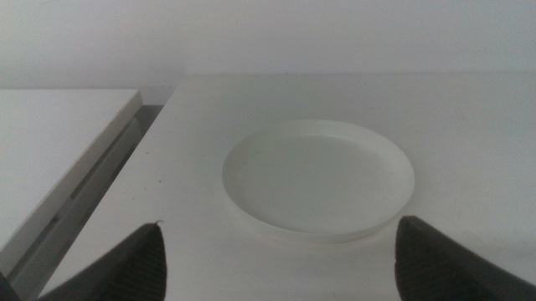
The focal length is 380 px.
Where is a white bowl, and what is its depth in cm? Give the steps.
Location: (318, 177)
Endpoints: (230, 151), (406, 202)
Apparent size = sqrt((406 - 230)**2 + (202 - 151)**2) = 183 px
Actual size ~ 18.4 cm
Distance = focal length * actual size / apparent size = 380 * 18.4 / 183 = 38.2 cm
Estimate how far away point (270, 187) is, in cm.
37.7
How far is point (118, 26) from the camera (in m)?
0.585
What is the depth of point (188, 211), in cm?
35.4
